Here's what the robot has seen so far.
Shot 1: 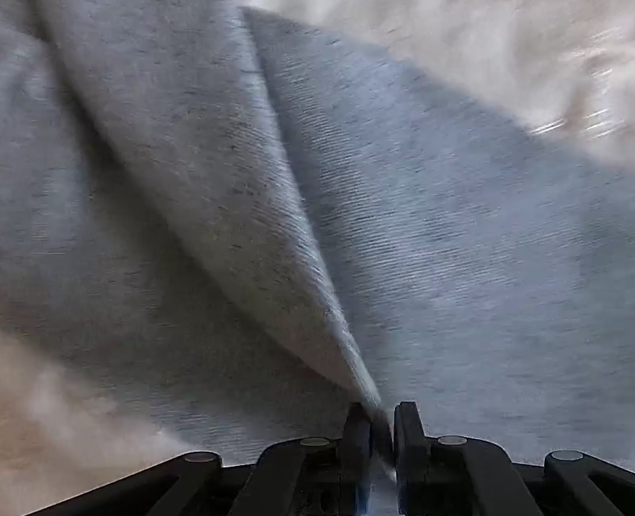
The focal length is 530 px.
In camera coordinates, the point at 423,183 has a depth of 21.2 cm.
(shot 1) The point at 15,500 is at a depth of 16.7 cm.
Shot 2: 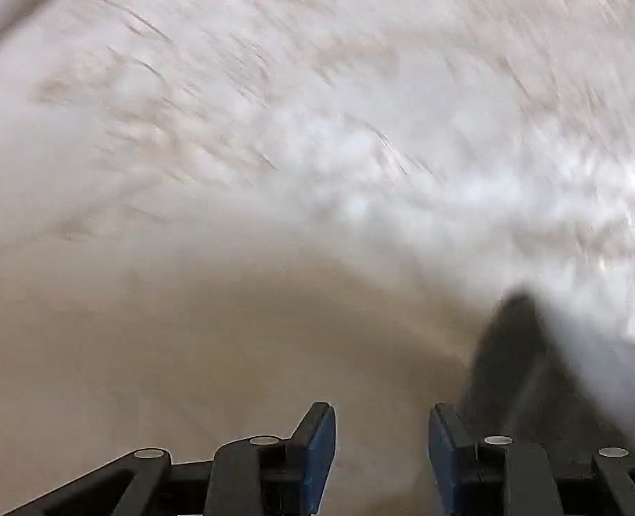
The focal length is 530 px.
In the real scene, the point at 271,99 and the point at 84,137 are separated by 11.4 cm, point to point.
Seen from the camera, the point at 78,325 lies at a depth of 21.9 cm.
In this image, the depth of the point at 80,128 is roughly 28.0 cm.
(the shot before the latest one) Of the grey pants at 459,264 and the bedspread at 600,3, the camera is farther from the bedspread.
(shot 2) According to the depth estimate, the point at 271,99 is 30.8 cm from the camera.
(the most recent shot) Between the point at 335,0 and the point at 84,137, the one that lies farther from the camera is the point at 335,0.
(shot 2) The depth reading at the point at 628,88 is 33.6 cm.
